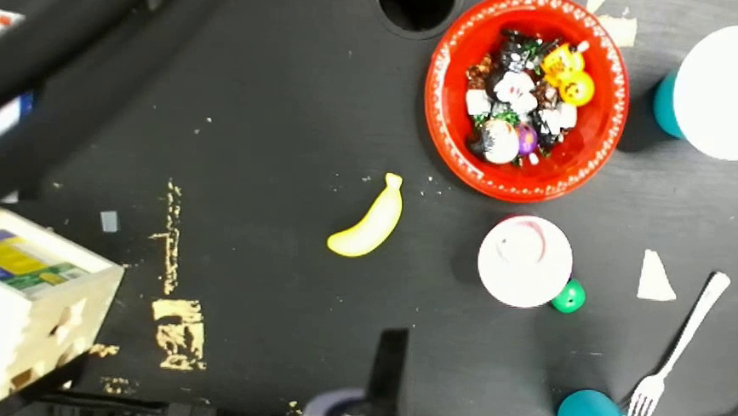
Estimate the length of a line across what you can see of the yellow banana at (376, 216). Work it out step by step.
Real span: about 8.3 cm
Edges: (341, 255), (399, 192)
Span in the image = sqrt((399 - 341)^2 + (255 - 192)^2) = 86 px
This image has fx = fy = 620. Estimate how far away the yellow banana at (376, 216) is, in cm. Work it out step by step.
Depth = focal length * real span / span in the image = 620 * 8.3 / 86 = 59.8 cm
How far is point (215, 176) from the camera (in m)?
0.607
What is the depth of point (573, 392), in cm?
65.7
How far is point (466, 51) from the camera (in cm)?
54.7
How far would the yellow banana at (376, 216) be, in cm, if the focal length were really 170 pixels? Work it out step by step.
Depth = focal length * real span / span in the image = 170 * 8.3 / 86 = 16.4 cm
